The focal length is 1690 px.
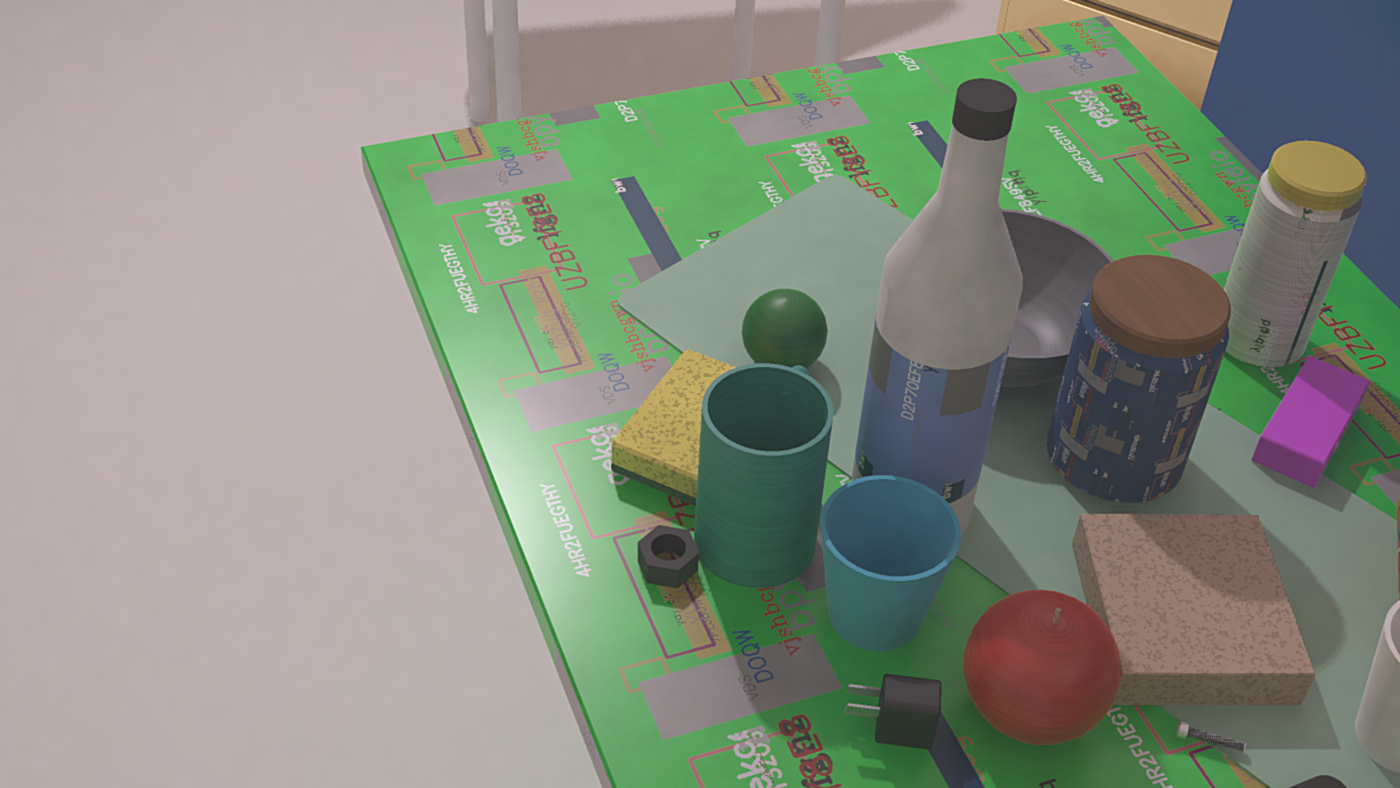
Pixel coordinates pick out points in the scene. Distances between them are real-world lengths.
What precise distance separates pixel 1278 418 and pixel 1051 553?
18.7cm

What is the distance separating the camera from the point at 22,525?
1827mm

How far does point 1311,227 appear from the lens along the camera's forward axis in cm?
106.8

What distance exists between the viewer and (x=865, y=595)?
0.92 metres

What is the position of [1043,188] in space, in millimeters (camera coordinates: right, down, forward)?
(263, -157, 1296)

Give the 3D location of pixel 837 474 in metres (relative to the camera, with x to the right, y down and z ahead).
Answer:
(0.087, 0.051, 1.068)

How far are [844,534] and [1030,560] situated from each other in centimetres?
12.7

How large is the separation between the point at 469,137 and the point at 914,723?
2.060 ft

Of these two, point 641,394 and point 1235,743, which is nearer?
point 1235,743

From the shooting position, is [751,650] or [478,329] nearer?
[751,650]

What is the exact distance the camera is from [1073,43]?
144.8cm

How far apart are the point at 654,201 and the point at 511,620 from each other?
2.121ft

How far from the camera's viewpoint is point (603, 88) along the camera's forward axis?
2479 mm

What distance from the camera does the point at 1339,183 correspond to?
1060 millimetres

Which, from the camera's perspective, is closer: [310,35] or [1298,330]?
[1298,330]

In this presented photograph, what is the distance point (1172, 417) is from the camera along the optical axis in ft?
3.28

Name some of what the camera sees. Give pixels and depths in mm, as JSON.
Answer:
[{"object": "jar", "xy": [1291, 250], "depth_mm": 1083}, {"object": "block", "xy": [1310, 421], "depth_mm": 1084}]

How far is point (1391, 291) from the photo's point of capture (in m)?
1.43
